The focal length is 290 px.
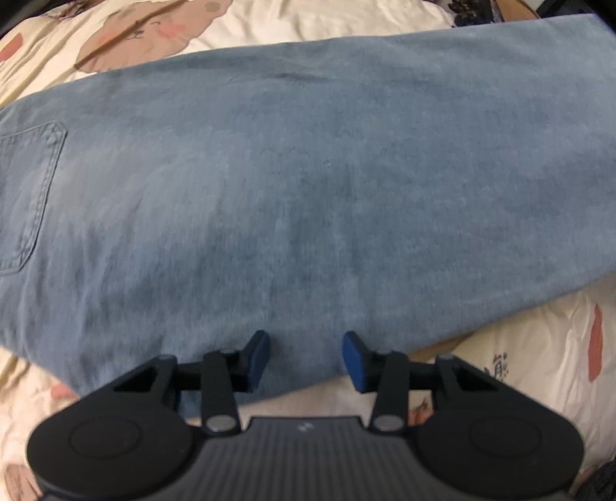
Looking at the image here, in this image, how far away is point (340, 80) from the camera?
0.197 metres

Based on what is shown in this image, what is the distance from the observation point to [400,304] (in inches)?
6.20

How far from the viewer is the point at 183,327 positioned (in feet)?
0.493

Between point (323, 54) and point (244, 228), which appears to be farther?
point (323, 54)

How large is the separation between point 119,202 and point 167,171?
0.040 m

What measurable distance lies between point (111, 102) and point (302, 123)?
18.0cm

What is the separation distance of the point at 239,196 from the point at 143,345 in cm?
10.8

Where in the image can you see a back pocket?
(27, 197)

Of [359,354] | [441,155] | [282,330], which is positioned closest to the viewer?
[359,354]

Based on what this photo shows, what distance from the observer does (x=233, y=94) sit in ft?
0.622

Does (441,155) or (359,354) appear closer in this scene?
(359,354)

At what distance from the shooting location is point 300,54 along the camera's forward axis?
0.206m

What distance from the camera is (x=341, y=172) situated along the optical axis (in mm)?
180

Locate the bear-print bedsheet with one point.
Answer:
(539, 347)

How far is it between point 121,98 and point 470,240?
1.012 feet

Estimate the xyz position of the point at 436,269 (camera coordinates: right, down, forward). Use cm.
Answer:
(8.2, -0.4, 16.3)

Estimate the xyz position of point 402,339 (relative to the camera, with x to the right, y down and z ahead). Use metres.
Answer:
(0.055, 0.036, 0.150)

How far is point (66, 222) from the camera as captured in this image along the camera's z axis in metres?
0.157

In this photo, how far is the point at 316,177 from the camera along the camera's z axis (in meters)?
0.178

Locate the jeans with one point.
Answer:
(308,185)
